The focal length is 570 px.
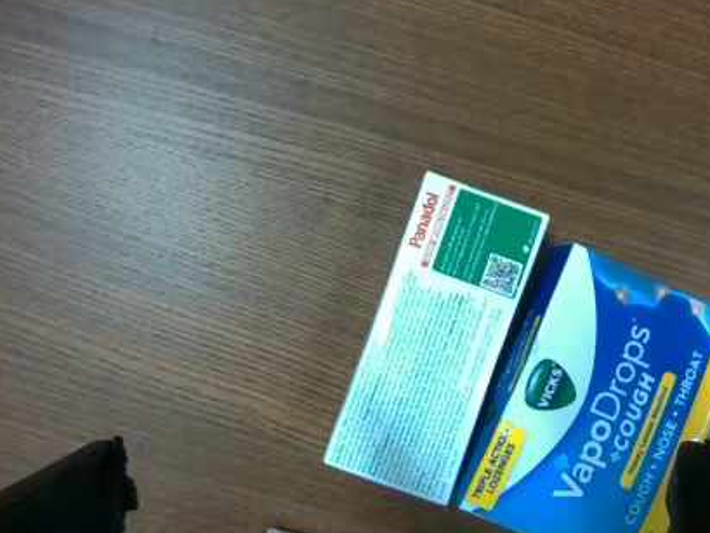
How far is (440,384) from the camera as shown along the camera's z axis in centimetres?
21.3

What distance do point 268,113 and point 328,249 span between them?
0.209ft

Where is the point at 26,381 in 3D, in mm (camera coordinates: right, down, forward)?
(-136, 48, 244)

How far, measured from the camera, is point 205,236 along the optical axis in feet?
0.801

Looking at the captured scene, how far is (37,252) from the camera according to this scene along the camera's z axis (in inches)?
9.67

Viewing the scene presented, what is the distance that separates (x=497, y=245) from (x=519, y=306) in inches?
1.27

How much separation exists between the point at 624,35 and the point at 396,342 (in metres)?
0.170

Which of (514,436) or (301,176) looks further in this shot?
(301,176)

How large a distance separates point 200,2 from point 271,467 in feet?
0.659

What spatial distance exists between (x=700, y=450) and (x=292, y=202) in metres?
0.188

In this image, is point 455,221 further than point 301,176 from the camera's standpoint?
No

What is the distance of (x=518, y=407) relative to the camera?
0.209 m

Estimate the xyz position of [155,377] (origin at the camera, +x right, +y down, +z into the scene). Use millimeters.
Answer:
(-83, 46, 242)

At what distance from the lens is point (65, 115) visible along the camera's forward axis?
9.75 inches

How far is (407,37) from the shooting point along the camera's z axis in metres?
0.245

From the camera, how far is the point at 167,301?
24.3cm

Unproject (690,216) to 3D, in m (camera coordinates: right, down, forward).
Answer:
(0.149, -0.022, 0.238)

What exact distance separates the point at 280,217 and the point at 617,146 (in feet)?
0.494

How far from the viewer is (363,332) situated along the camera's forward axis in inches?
9.47

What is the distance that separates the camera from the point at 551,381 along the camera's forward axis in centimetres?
20.9
